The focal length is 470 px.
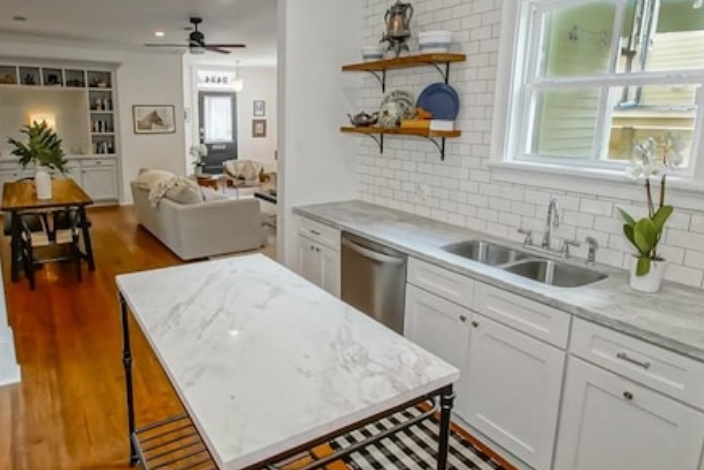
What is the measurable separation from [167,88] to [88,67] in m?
1.29

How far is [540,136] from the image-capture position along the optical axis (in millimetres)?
2754

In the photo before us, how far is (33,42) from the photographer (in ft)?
21.0

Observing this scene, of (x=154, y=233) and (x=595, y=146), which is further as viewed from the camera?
(x=154, y=233)

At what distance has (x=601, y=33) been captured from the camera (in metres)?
2.43

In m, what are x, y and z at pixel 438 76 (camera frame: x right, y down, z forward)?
(0.55, -1.04, 3.07)

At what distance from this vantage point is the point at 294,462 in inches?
88.6

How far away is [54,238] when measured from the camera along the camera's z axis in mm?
4659

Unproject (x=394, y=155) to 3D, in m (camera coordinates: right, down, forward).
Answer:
(0.30, -0.59, 3.48)

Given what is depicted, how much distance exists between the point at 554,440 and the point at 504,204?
1249mm

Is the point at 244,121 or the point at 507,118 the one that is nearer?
the point at 507,118

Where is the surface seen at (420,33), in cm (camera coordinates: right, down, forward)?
(45, -136, 311)

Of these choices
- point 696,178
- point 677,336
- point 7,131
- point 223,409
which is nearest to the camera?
point 223,409

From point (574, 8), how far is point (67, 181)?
18.0 ft

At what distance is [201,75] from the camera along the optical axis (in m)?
10.2

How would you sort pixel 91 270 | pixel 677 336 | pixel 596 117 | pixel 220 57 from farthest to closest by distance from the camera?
pixel 220 57, pixel 91 270, pixel 596 117, pixel 677 336

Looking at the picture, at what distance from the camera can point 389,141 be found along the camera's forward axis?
349cm

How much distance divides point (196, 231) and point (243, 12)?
101 inches

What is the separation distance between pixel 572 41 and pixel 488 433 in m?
2.02

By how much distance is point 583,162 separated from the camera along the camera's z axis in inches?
100

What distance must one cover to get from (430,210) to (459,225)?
261mm

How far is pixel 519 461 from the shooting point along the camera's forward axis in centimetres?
229
